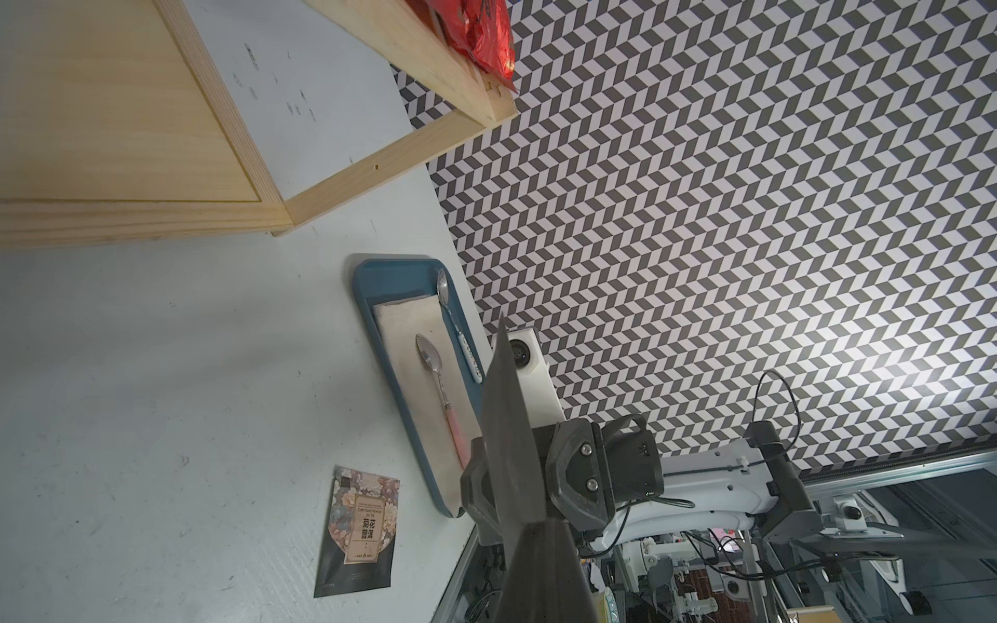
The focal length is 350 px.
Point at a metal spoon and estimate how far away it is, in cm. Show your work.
Location: (441, 275)
Edge pixels: (437, 274), (475, 381)
Span in the image = sqrt((475 - 437)^2 + (381 - 274)^2) = 114 px
Physical span ≈ 18.4 cm
Depth = focal length * physical span / span in the image = 350 * 18.4 / 114 = 56.5 cm
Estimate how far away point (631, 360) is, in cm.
70.8
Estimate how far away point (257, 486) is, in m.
0.24
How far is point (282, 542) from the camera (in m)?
0.25
